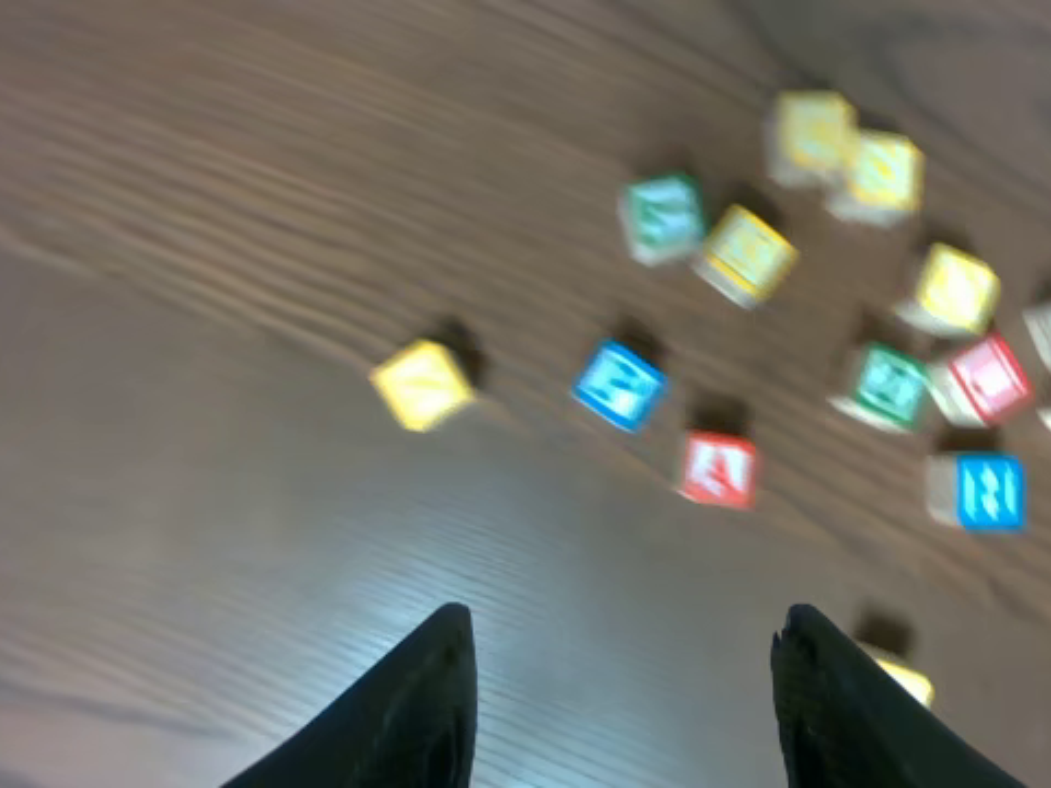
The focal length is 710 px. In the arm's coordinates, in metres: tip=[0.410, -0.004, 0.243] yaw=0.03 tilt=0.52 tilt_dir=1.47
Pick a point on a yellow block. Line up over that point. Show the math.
Yellow block: at (423, 386)
Where the gripper would land: (578, 492)
Error right in the picture ≈ -0.070 m
Error up in the picture ≈ 0.048 m
Picture right, in the arm's axes = (cos(yaw), sin(yaw)) = (cos(0.03), sin(0.03)) = (1.000, 0.030)
Picture up, in the arm's axes = (-sin(yaw), cos(yaw)) = (-0.030, 1.000)
Move = error right × picture right + error up × picture up = -0.070 × (1.000, 0.030) + 0.048 × (-0.030, 1.000) = (-0.071, 0.046) m
Target = tip + move = (0.410, -0.004) + (-0.071, 0.046) = (0.339, 0.042) m
Distance to move = √((-0.071)² + 0.046²) = 0.085 m
Lined up before moving (within 0.02 m)? 0.085 ≥ 0.02, so no
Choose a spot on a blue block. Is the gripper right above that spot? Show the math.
Blue block: at (988, 471)
Where the gripper would land: (578, 492)
Error right in the picture ≈ 0.186 m
Error up in the picture ≈ 0.013 m
Picture right, in the arm's axes = (cos(yaw), sin(yaw)) = (cos(0.03), sin(0.03)) = (1.000, 0.030)
Picture up, in the arm's axes = (-sin(yaw), cos(yaw)) = (-0.030, 1.000)
Move = error right × picture right + error up × picture up = 0.186 × (1.000, 0.030) + 0.013 × (-0.030, 1.000) = (0.186, 0.019) m
Target = tip + move = (0.410, -0.004) + (0.186, 0.019) = (0.596, 0.015) m
Distance to move = √(0.186² + 0.019²) = 0.187 m
Lined up (within 0.02 m)? 0.187 ≥ 0.02, so no
